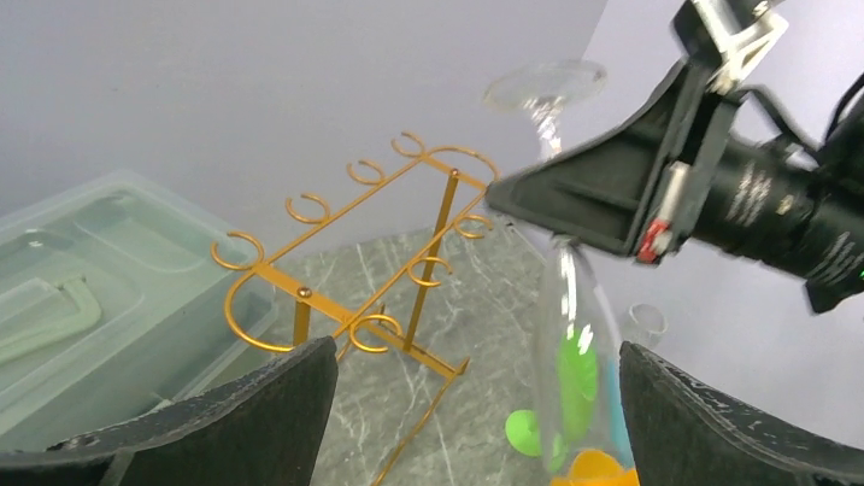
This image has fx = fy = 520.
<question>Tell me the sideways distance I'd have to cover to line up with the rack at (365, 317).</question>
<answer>86 mm left</answer>
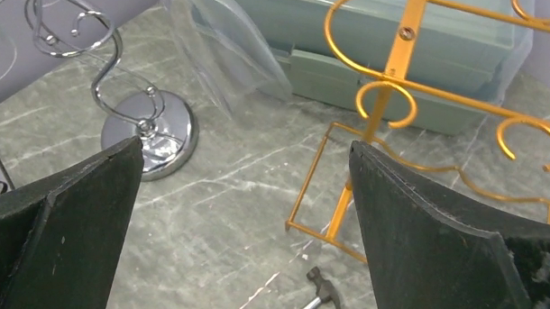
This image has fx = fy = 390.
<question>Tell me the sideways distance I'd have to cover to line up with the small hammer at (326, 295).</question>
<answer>87 mm right</answer>
